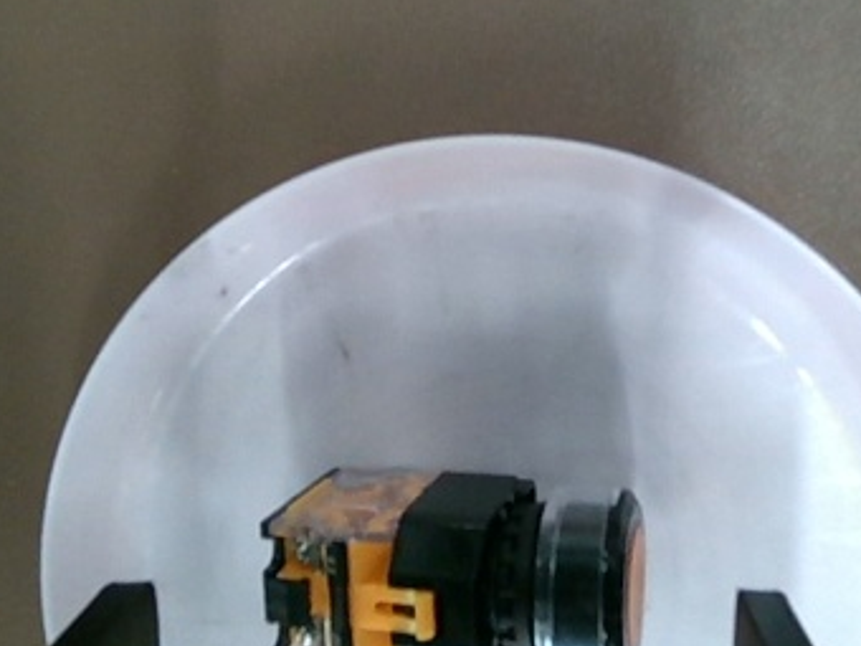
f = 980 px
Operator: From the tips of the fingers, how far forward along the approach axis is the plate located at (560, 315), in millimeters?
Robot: 41 millimeters
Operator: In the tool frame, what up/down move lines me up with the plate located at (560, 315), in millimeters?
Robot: up 44 millimeters
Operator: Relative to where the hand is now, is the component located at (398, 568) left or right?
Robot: left
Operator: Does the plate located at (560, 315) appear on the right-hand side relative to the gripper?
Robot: yes
